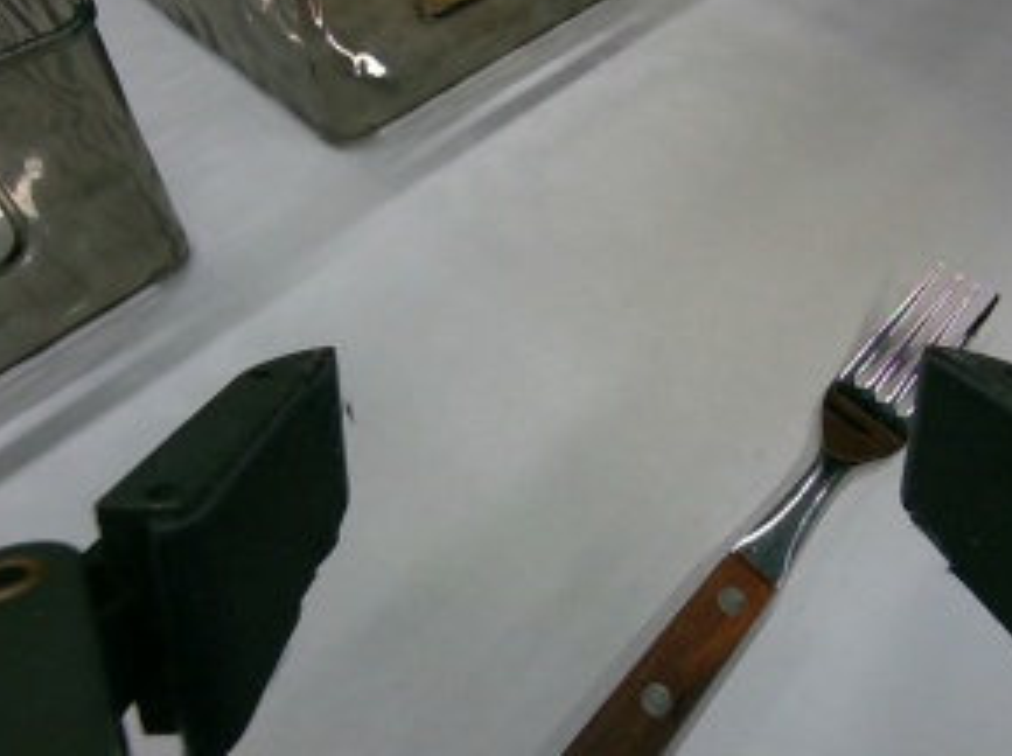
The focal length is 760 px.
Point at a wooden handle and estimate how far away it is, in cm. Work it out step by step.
Pixel: (653, 712)
Edges: (649, 651), (701, 693)
Size in the image = sqrt((701 - 649)^2 + (693 - 651)^2) = 67 px
Real size: about 1.3 cm
Distance from the camera = focal length * real size / size in the image = 760 * 1.3 / 67 = 14.7 cm
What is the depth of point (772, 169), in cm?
25.7
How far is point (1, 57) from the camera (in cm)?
14.0
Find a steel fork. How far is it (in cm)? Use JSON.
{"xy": [684, 670], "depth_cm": 15.7}
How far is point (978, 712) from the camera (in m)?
0.17
